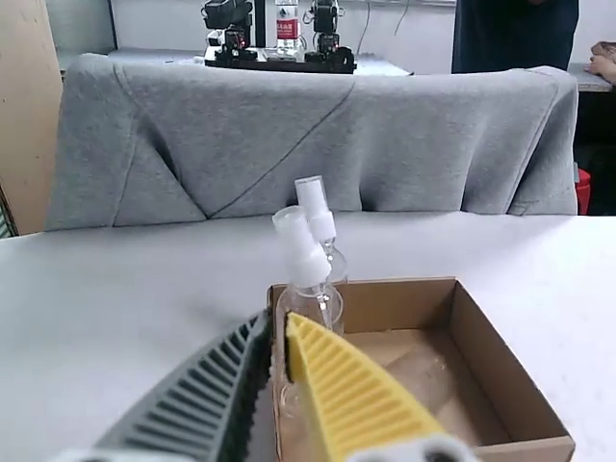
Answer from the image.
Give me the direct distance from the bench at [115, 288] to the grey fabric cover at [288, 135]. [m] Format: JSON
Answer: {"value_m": 0.213}
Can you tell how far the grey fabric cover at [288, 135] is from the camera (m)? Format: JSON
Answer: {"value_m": 0.372}
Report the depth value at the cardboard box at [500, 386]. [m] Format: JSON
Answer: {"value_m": 0.293}
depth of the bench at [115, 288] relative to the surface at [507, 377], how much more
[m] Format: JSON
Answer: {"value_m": 0.117}
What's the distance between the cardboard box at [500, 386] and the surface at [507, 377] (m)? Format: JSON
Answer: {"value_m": 0.010}
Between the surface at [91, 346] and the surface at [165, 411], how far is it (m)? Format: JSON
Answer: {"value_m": 0.301}
